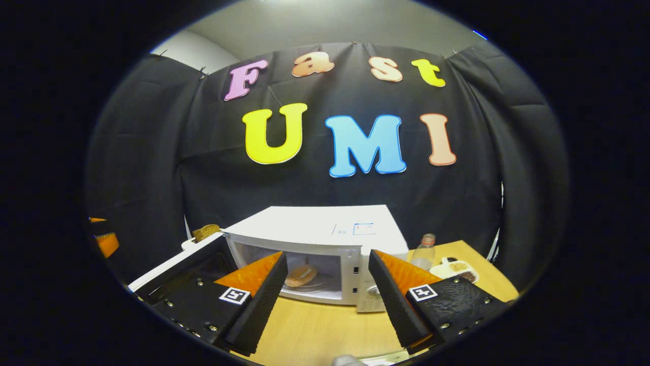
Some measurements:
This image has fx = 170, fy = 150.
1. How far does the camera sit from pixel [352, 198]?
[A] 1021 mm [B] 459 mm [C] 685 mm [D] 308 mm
C
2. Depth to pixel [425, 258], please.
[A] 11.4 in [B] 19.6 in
A
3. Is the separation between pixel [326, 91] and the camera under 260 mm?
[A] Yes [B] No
B
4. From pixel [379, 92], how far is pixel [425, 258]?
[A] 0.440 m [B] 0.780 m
B
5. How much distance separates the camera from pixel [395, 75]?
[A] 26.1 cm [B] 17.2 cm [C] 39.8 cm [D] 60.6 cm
D
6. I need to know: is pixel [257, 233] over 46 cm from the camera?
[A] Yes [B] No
B
